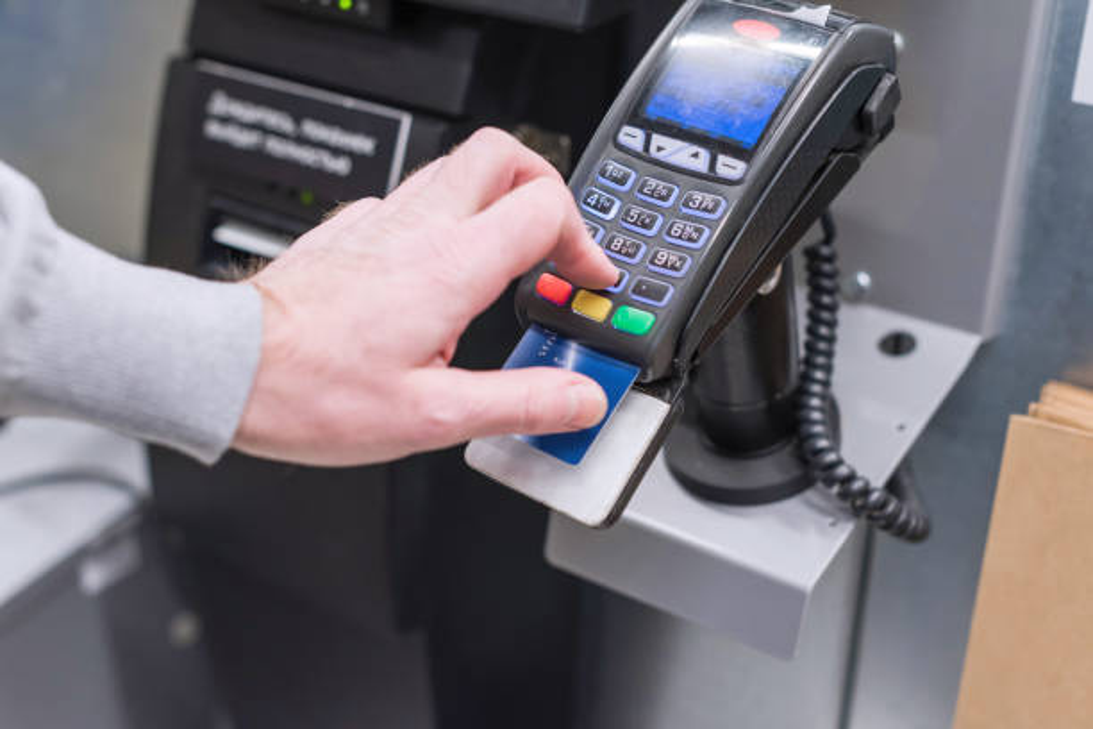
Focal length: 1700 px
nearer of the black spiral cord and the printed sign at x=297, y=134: The black spiral cord
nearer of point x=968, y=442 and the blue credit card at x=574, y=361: The blue credit card at x=574, y=361
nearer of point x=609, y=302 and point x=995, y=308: Point x=609, y=302
